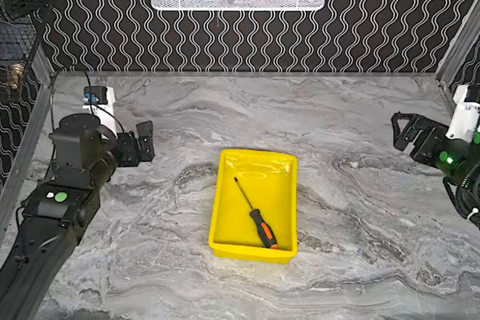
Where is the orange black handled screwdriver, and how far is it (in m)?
(266, 232), 0.895 m
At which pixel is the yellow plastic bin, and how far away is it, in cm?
(269, 181), 100.7 cm
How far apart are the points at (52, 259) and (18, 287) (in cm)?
12.3
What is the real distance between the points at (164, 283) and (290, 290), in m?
0.258
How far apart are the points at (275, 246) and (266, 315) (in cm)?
13.4
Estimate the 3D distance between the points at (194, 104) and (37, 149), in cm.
42.4
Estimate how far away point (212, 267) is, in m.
0.880
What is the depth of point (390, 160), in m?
1.047
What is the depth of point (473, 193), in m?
0.543
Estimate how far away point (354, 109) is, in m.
1.175
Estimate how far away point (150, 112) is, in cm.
114.4
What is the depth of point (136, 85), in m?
1.204
